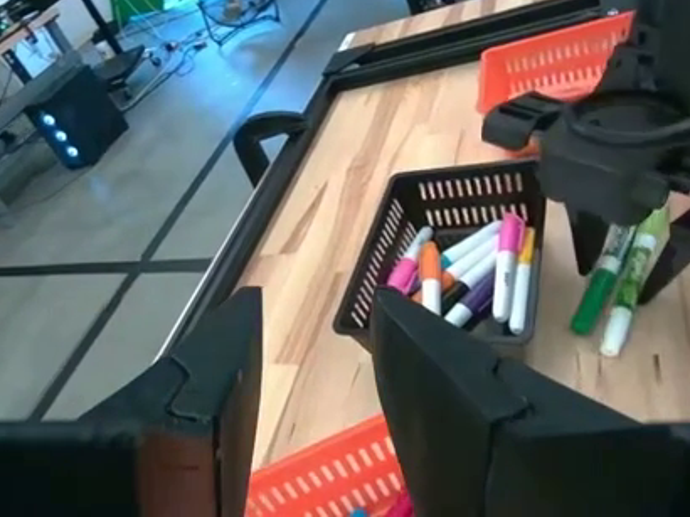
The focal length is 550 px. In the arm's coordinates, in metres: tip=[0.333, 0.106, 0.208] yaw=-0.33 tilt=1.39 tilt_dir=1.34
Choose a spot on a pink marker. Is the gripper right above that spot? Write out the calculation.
Pink marker: pixel (510, 238)
Where the gripper would land: below the picture
Gap right in the picture ≈ 0.074 m
Gap up in the picture ≈ 0.219 m
Picture right, in the arm's axes = (cos(yaw), sin(yaw)) = (cos(-0.33), sin(-0.33)) = (0.946, -0.324)
Picture up, in the arm's axes = (-sin(yaw), cos(yaw)) = (0.324, 0.946)
Move = gap right * picture right + gap up * picture up = 0.074 * (0.946, -0.324) + 0.219 * (0.324, 0.946) = (0.141, 0.183) m
Target = tip + move = (0.333, 0.106) + (0.141, 0.183) = (0.474, 0.289) m
Length of the move = sqrt(0.141^2 + 0.183^2) = 0.231 m
Lined up (within 0.02 m)? 0.231 >= 0.02, so no
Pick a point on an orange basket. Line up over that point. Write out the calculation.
Orange basket: pixel (339, 477)
Where the gripper would land: below the picture
Gap right in the picture ≈ -0.061 m
Gap up in the picture ≈ 0.083 m
Picture right, in the arm's axes = (cos(yaw), sin(yaw)) = (cos(-0.33), sin(-0.33)) = (0.946, -0.324)
Picture up, in the arm's axes = (-sin(yaw), cos(yaw)) = (0.324, 0.946)
Move = gap right * picture right + gap up * picture up = -0.061 * (0.946, -0.324) + 0.083 * (0.324, 0.946) = (-0.031, 0.098) m
Target = tip + move = (0.333, 0.106) + (-0.031, 0.098) = (0.302, 0.204) m
Length of the move = sqrt((-0.031)^2 + 0.098^2) = 0.103 m
Already lined up (within 0.02 m)? 0.103 >= 0.02, so no
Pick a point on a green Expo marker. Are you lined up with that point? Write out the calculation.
Green Expo marker: pixel (611, 250)
Where the gripper would land: below the picture
Gap right in the picture ≈ 0.121 m
Gap up in the picture ≈ 0.183 m
Picture right, in the arm's axes = (cos(yaw), sin(yaw)) = (cos(-0.33), sin(-0.33)) = (0.946, -0.324)
Picture up, in the arm's axes = (-sin(yaw), cos(yaw)) = (0.324, 0.946)
Move = gap right * picture right + gap up * picture up = 0.121 * (0.946, -0.324) + 0.183 * (0.324, 0.946) = (0.174, 0.134) m
Target = tip + move = (0.333, 0.106) + (0.174, 0.134) = (0.507, 0.240) m
Length of the move = sqrt(0.174^2 + 0.134^2) = 0.220 m
Lined up (within 0.02 m)? 0.220 >= 0.02, so no
